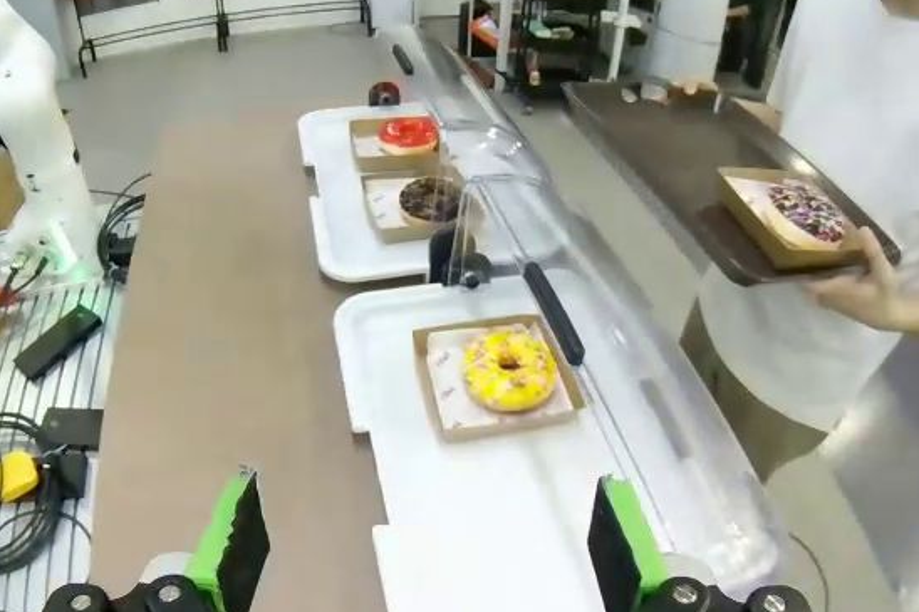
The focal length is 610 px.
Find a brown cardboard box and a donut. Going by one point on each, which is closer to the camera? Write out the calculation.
Brown cardboard box: pixel (371, 160), depth ≈ 88.0 cm
Donut: pixel (508, 369), depth ≈ 59.3 cm
Comparison: 59.3 < 88.0
Closer: donut
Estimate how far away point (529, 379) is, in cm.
57.5
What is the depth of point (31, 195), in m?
0.865
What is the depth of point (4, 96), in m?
0.701
